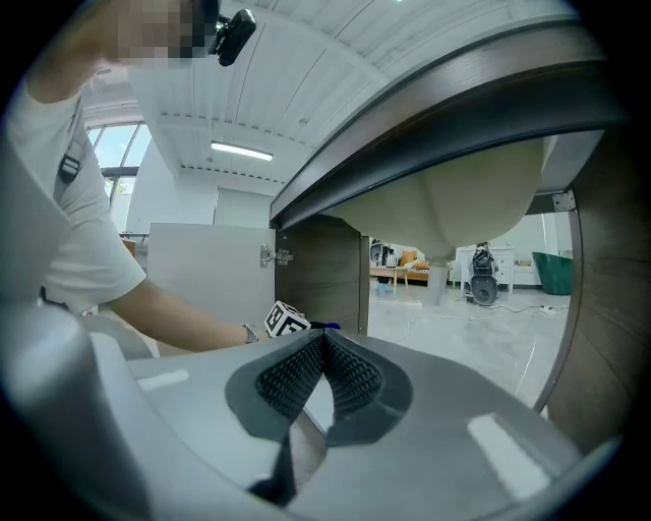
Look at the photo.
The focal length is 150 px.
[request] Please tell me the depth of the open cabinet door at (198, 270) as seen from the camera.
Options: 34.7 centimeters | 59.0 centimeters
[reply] 34.7 centimeters
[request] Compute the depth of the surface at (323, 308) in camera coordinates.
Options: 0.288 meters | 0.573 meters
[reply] 0.573 meters
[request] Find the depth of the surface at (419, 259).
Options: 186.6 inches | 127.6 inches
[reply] 127.6 inches
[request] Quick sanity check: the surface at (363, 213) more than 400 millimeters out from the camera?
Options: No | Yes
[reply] No
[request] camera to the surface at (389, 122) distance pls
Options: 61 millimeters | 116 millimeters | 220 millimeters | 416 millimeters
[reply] 116 millimeters
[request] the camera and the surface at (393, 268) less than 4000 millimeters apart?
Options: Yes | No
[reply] Yes
